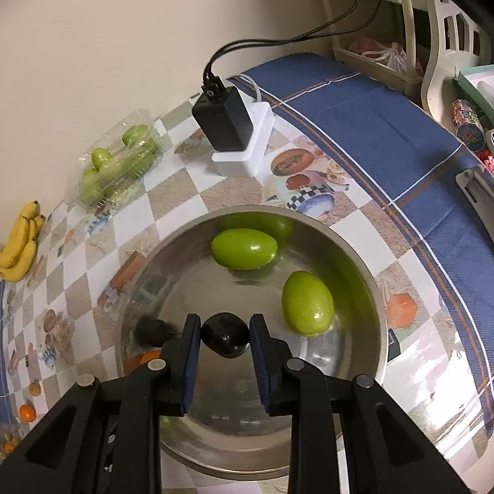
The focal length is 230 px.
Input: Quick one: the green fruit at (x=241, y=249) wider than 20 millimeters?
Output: Yes
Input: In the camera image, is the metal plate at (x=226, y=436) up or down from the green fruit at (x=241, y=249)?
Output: Down
